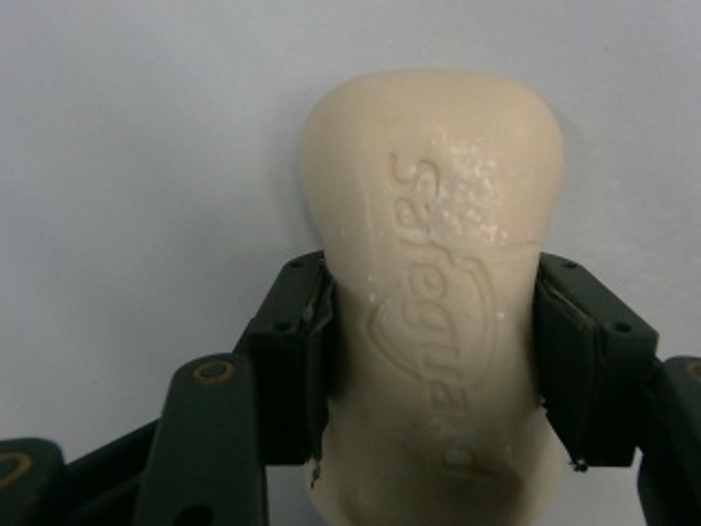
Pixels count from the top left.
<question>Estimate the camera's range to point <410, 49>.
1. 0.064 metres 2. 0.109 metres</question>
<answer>2</answer>
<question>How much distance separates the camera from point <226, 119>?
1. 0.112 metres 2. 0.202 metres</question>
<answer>1</answer>
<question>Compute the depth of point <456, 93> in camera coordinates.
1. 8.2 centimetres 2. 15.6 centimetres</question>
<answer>1</answer>
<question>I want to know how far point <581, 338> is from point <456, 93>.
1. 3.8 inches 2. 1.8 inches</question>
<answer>2</answer>
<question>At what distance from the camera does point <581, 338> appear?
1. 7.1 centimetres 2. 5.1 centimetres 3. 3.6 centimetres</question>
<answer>1</answer>
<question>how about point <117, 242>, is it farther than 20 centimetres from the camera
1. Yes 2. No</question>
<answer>2</answer>
